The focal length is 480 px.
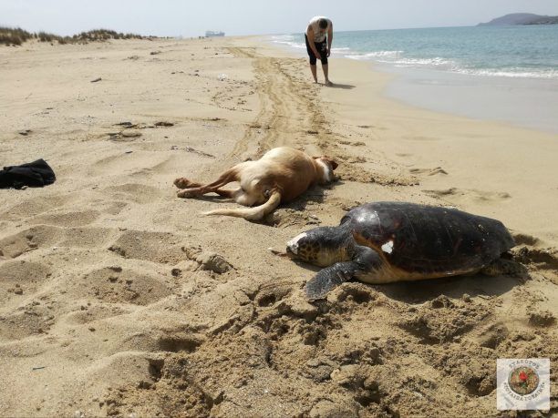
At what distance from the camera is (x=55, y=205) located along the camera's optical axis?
3.87 m

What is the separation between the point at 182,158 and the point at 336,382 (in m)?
3.61

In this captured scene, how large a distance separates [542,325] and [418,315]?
0.68m

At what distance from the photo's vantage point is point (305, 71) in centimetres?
1388

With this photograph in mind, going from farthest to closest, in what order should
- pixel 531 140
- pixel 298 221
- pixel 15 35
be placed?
pixel 15 35
pixel 531 140
pixel 298 221

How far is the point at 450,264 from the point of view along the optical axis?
3002 millimetres

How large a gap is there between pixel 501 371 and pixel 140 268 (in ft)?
6.78

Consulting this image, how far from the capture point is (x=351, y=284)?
286 centimetres

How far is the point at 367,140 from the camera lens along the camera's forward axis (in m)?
6.43

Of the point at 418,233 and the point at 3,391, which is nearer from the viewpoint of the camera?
the point at 3,391

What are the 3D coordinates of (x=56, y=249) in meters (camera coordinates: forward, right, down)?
(3.09, -1.45, 0.27)

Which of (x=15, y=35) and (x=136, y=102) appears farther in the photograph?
(x=15, y=35)

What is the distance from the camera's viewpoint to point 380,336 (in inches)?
96.2

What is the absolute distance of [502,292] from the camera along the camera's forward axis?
2975 millimetres

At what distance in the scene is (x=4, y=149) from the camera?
5.20m

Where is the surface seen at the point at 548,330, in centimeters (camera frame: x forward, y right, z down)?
(256, 145, 65)

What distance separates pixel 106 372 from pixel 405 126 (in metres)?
6.04

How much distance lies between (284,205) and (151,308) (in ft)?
6.18

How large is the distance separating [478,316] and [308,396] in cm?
115

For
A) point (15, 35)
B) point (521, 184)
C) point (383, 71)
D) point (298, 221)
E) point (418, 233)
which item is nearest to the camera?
point (418, 233)

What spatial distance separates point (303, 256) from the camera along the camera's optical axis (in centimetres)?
325

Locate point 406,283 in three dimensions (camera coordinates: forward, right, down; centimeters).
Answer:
(308, 82, 48)

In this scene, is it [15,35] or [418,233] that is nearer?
[418,233]
